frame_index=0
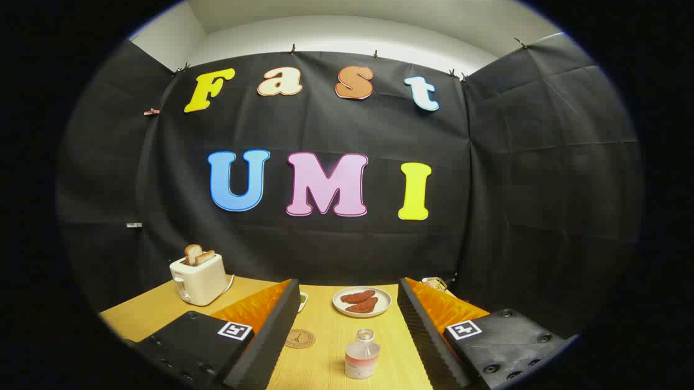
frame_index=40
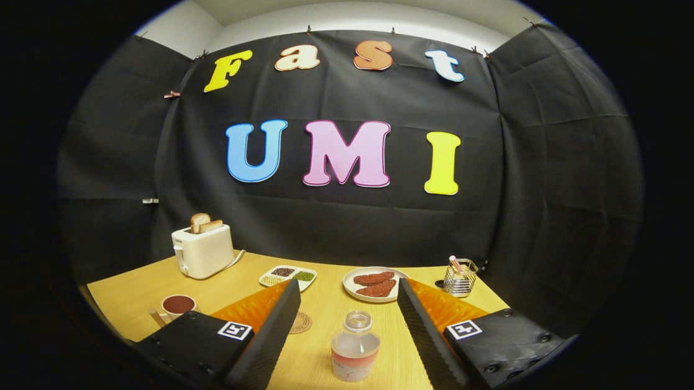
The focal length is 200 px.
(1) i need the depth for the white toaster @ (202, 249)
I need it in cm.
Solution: about 47.7 cm
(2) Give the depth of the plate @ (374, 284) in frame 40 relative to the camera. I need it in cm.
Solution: about 54.8 cm
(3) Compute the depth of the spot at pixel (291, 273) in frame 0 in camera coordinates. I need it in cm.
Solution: about 83.1 cm
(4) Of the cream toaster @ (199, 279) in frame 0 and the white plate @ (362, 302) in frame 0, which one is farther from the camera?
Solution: the white plate
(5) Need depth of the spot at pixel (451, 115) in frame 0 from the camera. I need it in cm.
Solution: about 93.7 cm
